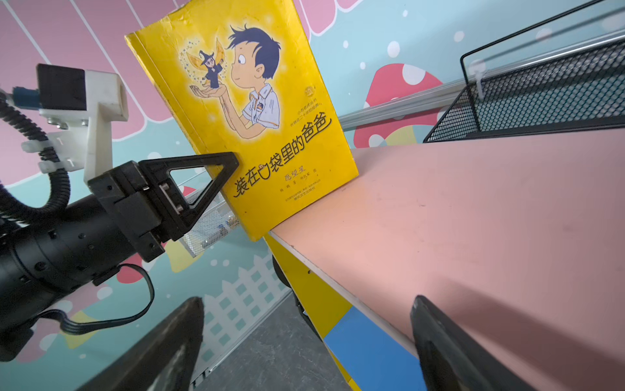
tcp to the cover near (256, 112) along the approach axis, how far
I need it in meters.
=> The cover near (256, 112) is 0.175 meters ahead.
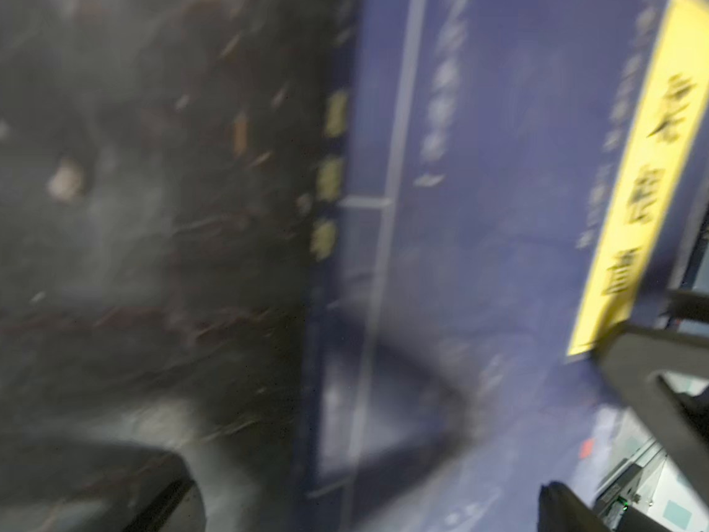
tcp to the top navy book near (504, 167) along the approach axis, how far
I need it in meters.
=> The top navy book near (504, 167) is 0.019 meters ahead.
